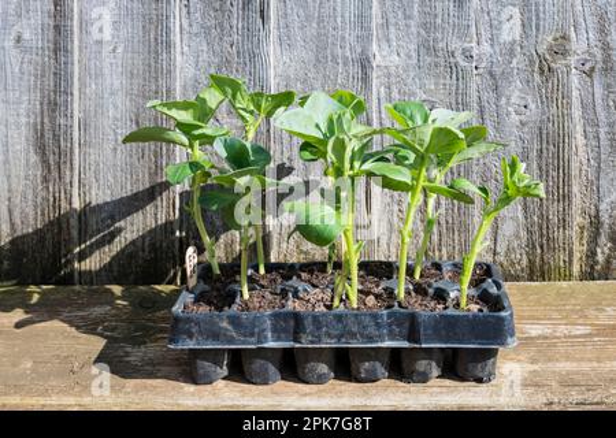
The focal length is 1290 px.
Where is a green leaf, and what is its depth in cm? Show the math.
Pixel: (156, 136)
Endpoints: (126, 136), (188, 140)
Apparent span = √((188 - 126)² + (140 - 136)²) = 62 px
Real span ≈ 4.6 cm
Depth = focal length × real span / apparent span = 1290 × 4.6 / 62 = 95.7 cm
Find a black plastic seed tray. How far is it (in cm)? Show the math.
Pixel: (349, 333)
Endpoints: (171, 338), (514, 330)
Apparent span = √((514 - 171)² + (338 - 330)²) = 343 px
Real span ≈ 24.7 cm
Depth = focal length × real span / apparent span = 1290 × 24.7 / 343 = 92.9 cm
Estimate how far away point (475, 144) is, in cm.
95.9
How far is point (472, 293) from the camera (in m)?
0.982
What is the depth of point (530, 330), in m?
1.045
